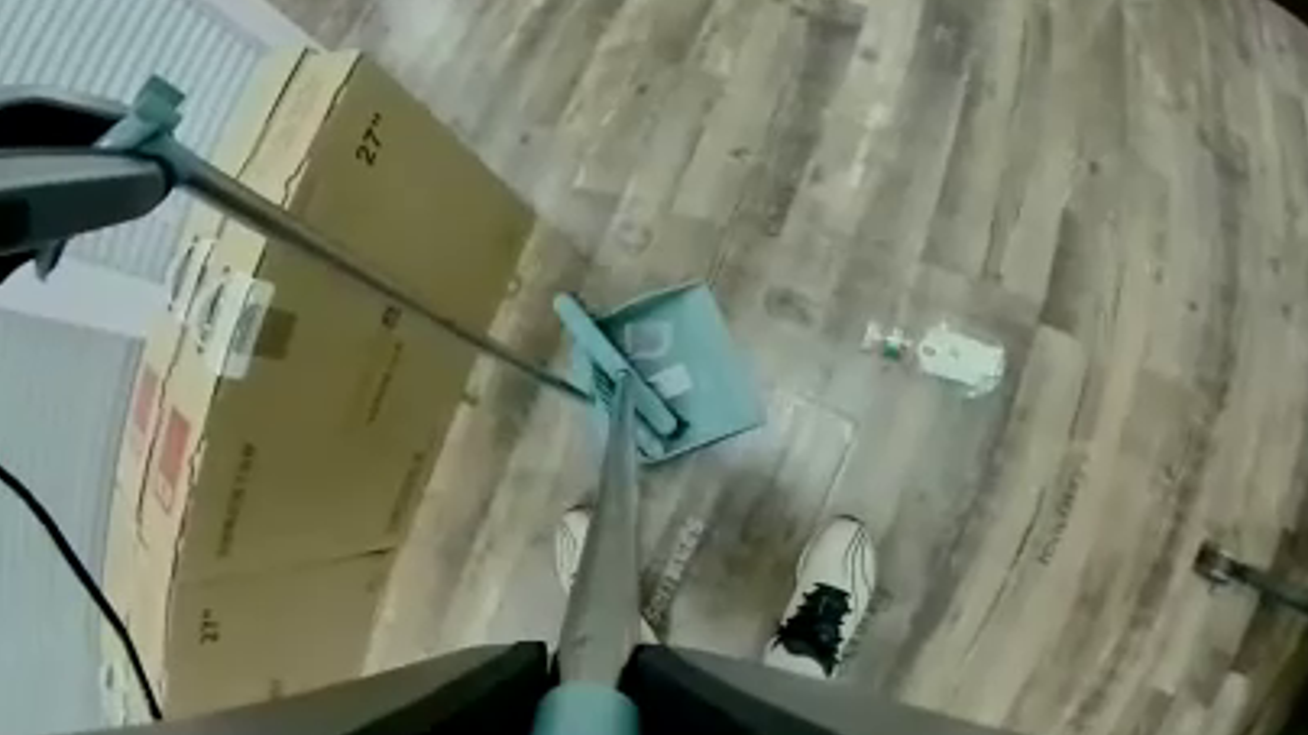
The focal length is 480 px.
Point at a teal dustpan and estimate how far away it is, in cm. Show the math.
Pixel: (697, 396)
Opposite edges: (636, 301), (692, 450)
Size in pixels = √((692 - 636)² + (450 - 301)²) = 159 px
Actual size ≈ 24.6 cm
Distance = focal length · actual size / size in pixels = 480 · 24.6 / 159 = 74.3 cm
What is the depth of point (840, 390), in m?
0.656
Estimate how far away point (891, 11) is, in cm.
65.8
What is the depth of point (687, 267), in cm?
75.4
